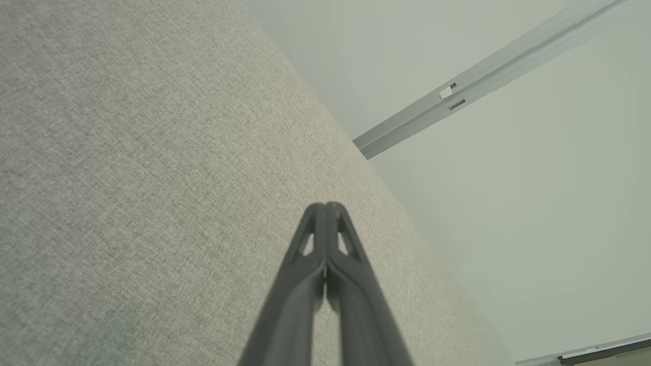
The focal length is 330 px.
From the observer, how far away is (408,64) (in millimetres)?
637

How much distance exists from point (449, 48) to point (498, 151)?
9.80 inches

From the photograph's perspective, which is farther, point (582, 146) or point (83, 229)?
point (582, 146)

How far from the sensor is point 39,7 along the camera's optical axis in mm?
157

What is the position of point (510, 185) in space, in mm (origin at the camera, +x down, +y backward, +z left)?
(6, -752, -414)

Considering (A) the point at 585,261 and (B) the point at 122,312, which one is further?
(A) the point at 585,261

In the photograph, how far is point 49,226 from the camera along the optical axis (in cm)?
12.1

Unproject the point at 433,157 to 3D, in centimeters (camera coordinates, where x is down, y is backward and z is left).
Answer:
(-5.6, -75.3, -24.1)

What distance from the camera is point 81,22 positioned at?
0.569 ft

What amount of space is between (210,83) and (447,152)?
1.995ft

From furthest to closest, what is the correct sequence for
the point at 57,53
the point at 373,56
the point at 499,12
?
the point at 373,56 > the point at 499,12 > the point at 57,53

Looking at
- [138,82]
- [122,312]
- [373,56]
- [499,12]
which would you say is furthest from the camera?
[373,56]

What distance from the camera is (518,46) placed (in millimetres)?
586

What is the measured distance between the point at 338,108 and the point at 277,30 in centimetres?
19.5

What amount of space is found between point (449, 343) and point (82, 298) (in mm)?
379

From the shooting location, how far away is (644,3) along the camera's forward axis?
515 millimetres

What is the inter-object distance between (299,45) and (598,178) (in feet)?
2.220

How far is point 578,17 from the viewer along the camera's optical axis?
21.42 inches

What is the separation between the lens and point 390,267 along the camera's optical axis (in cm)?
34.3

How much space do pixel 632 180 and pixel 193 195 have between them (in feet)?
2.865

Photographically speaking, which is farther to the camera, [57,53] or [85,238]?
[57,53]

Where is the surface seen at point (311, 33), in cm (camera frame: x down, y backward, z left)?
(-28.0, -63.2, 2.5)

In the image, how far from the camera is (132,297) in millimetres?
134
